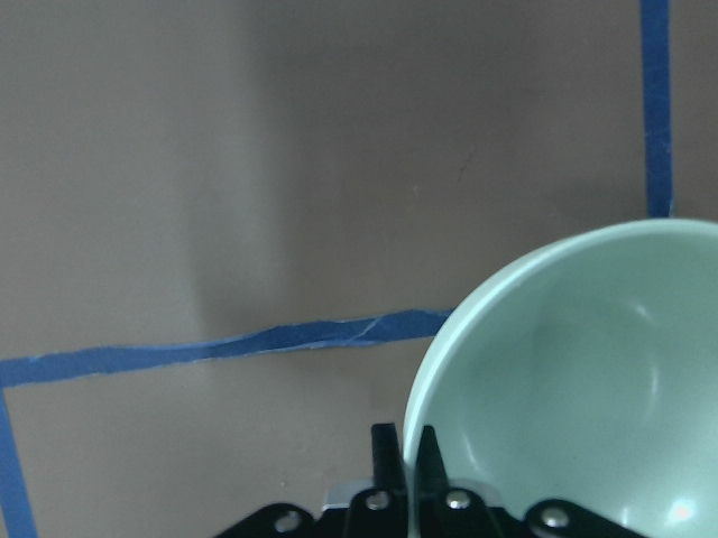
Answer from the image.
I need to know: is the spot at 601,275 over 110 mm from the camera? Format: JSON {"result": true}
What's the distance to the green bowl at 583,382 from the camera position? Give it in millimetres. Format: JSON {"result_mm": 184}
In this picture, how far from the camera is the spot at 265,461? Give it in millimetres. Format: JSON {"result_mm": 188}
I want to know how far the spot at 504,398 is from the camera. Give it in millimetres. Format: JSON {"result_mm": 182}
What's the depth to the spot at 594,59? Give it in millimetres. Format: JSON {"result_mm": 174}
Along the viewing direction, how far away is the spot at 415,279? Give it in millimetres. Format: JSON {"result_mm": 181}
